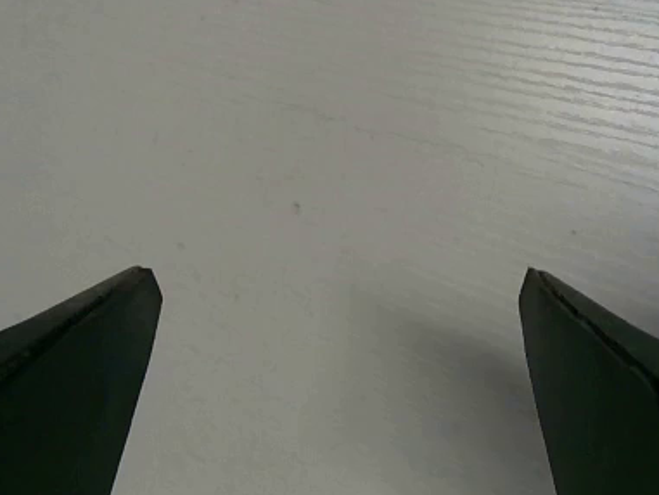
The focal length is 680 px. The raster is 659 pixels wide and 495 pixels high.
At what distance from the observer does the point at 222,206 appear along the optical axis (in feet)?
1.043

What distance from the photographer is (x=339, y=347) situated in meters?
0.289

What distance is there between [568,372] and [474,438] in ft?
0.498

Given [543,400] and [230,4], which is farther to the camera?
[230,4]

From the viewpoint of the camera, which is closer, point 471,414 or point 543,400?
point 543,400

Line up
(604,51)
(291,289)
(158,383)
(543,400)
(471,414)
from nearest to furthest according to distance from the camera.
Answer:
(543,400)
(604,51)
(471,414)
(291,289)
(158,383)

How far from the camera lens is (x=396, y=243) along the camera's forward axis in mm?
272

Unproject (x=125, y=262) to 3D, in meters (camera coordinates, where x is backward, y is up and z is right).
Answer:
(-0.354, -0.007, -0.104)

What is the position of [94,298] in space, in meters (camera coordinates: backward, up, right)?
(-0.124, -0.009, -0.042)

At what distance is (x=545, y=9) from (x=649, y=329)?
117 millimetres

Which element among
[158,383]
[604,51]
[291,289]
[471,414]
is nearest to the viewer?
[604,51]

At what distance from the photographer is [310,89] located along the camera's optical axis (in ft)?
0.945

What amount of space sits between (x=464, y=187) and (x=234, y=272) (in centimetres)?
11.8

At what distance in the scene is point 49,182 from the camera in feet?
1.254

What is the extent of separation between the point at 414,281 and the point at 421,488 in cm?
8.3

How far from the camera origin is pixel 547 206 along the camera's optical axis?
23.9 centimetres

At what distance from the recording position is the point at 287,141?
296 millimetres

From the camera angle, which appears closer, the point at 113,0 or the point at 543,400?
the point at 543,400

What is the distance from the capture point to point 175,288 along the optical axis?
1.104 feet

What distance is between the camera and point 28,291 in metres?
0.398

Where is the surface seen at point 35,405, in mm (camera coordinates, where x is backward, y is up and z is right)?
(-99, -22, -41)

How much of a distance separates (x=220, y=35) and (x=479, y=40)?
127mm

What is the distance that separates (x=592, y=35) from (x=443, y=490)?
0.180m
